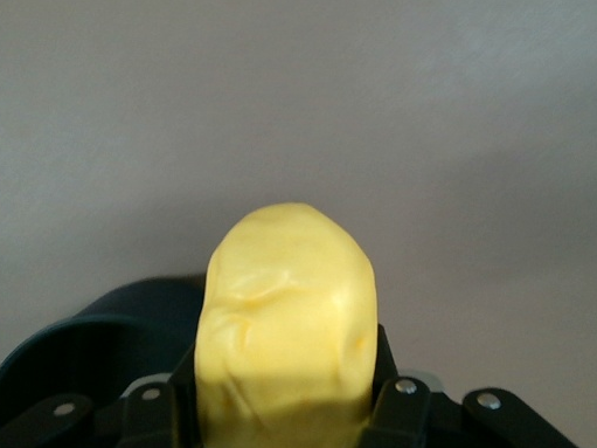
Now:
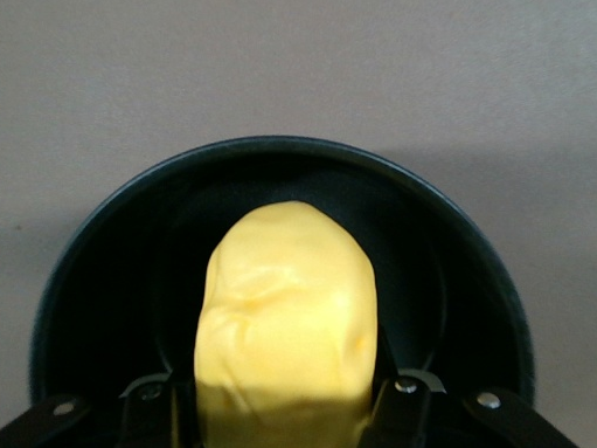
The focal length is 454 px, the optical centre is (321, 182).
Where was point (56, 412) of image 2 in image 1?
on the gripper
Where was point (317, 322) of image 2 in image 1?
moved
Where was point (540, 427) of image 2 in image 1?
on the gripper
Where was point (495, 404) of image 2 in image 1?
on the gripper
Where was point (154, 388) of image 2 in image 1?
on the gripper
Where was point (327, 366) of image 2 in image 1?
moved
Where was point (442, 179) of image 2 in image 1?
hidden
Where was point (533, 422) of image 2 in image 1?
on the gripper
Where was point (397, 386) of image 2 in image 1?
on the gripper
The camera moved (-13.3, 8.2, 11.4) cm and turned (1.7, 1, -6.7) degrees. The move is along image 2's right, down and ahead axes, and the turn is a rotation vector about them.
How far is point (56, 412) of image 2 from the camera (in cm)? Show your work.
Match in image 1: it moves with the camera, so can't triangulate
Depth ≈ 10.4 cm
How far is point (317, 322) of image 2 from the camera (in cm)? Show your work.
Match in image 1: it moved, so can't triangulate
Depth ≈ 11.3 cm
